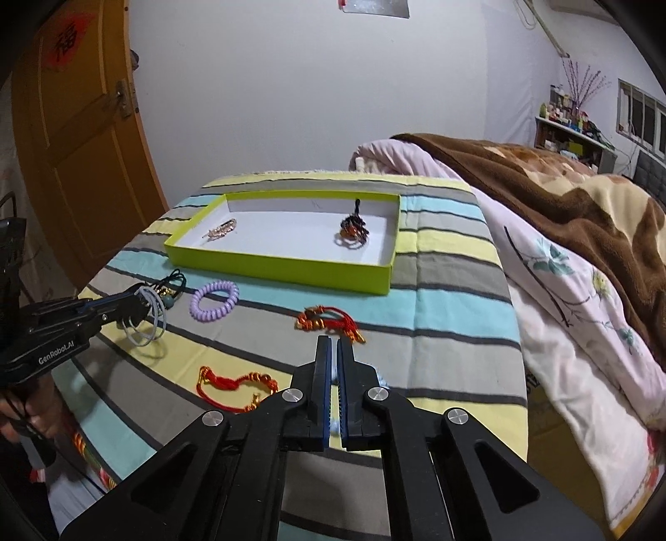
**Question:** Tell me by how much the spot at [343, 235] is farther from the camera than the spot at [378, 452].
Options: 0.172 m | 0.263 m | 0.112 m | 0.402 m
**Answer:** 0.172 m

**Question:** Estimate the distance between the camera and the spot at [245, 148].
Options: 1.183 m | 1.979 m | 3.311 m
**Answer:** 1.183 m

**Question:** Which is nearer in depth, the spot at [448, 110] or the spot at [230, 214]?
Options: the spot at [230, 214] | the spot at [448, 110]
**Answer:** the spot at [230, 214]

**Question:** Give me the range from the camera to the spot at [343, 96].
Options: 0.697 m | 2.793 m | 1.758 m | 1.107 m
**Answer:** 1.107 m

**Question:** How far is the spot at [343, 96] to the spot at [230, 214]?
Options: 0.796 m | 1.647 m | 2.369 m | 1.145 m
**Answer:** 1.145 m

